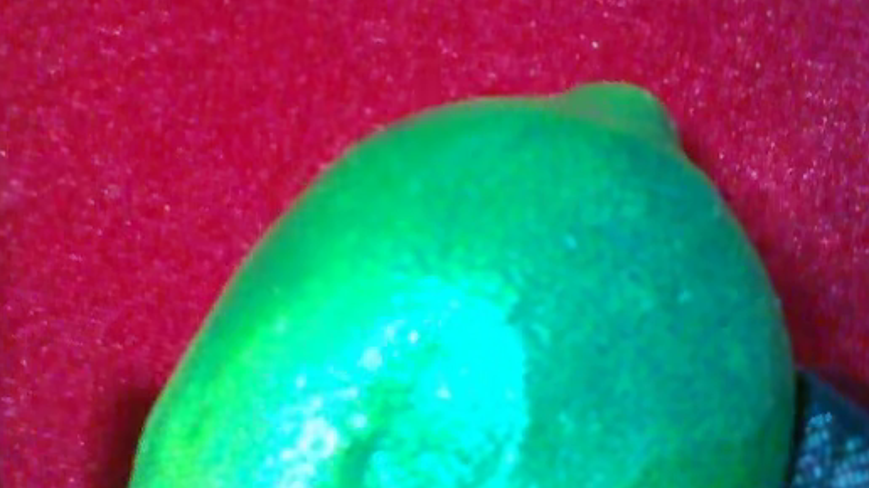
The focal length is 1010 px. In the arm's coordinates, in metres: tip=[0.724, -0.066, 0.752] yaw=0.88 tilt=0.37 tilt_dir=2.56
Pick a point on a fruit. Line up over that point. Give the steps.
Fruit: at (497, 362)
Where the gripper would land: (396, 451)
Offset right in the image ≈ 0.009 m
Offset up in the image ≈ 0.015 m
Image right, in the arm's axes = (cos(yaw), sin(yaw)) = (cos(0.88), sin(0.88)) = (0.637, 0.771)
Image up, in the arm's axes = (-sin(yaw), cos(yaw)) = (-0.771, 0.637)
Move = offset right × image right + offset up × image up = 0.009 × (0.637, 0.771) + 0.015 × (-0.771, 0.637) = (-0.006, 0.016) m
Target = tip + move = (0.724, -0.066) + (-0.006, 0.016) = (0.718, -0.050) m
Distance to move = √((-0.006)² + 0.016²) = 0.017 m
Already lined up (within 0.02 m)? 0.017 < 0.02, so yes
